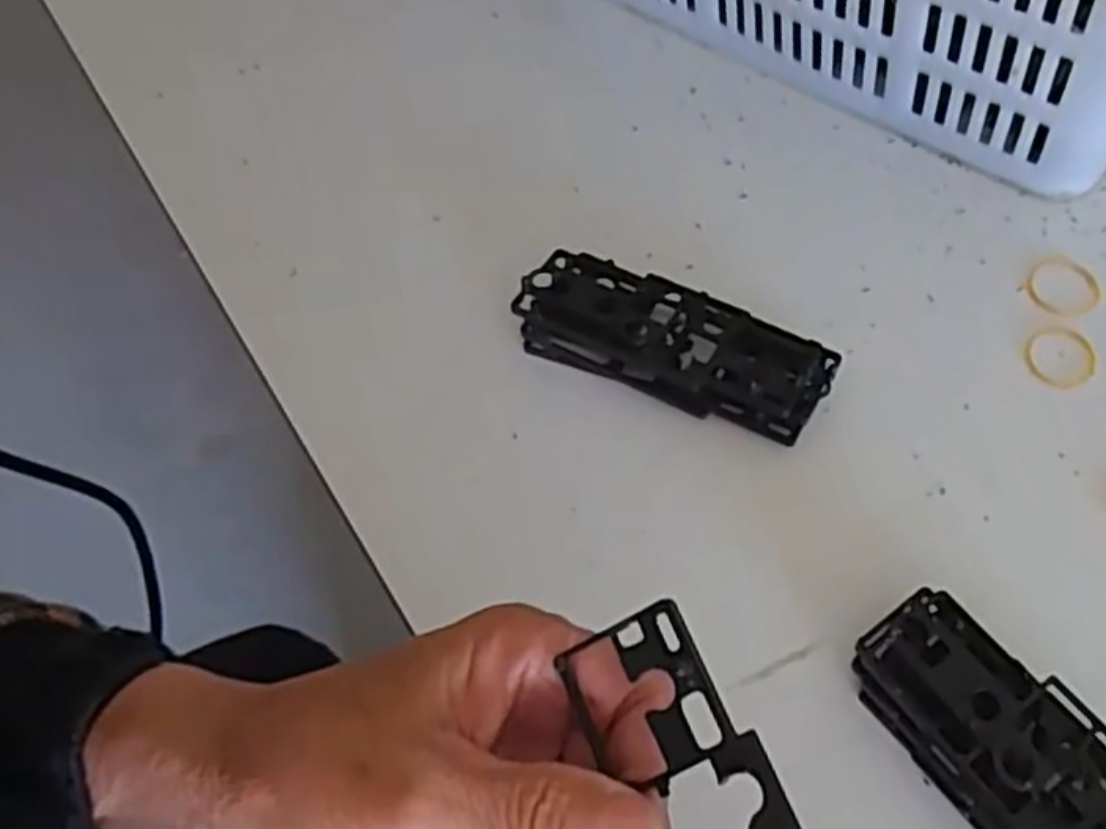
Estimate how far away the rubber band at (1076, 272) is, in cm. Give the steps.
Edge pixels: (1031, 265), (1093, 310)
True size ≈ 3.3 cm
Apparent size = √((1093 − 1031)² + (310 − 265)²) = 77 px
Focal length ≈ 970 px
Depth = focal length × true size ÷ apparent size = 970 × 3.3 ÷ 77 = 41.6 cm
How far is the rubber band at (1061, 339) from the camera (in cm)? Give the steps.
Edge pixels: (1023, 357), (1097, 357)
True size ≈ 3.1 cm
Apparent size = 1097 − 1023 = 74 px
Depth = focal length × true size ÷ apparent size = 970 × 3.1 ÷ 74 = 40.6 cm
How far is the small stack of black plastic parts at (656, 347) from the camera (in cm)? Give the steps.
Edge pixels: (519, 283), (823, 399)
True size ≈ 13.2 cm
Apparent size = √((823 − 519)² + (399 − 283)²) = 325 px
Depth = focal length × true size ÷ apparent size = 970 × 13.2 ÷ 325 = 39.4 cm
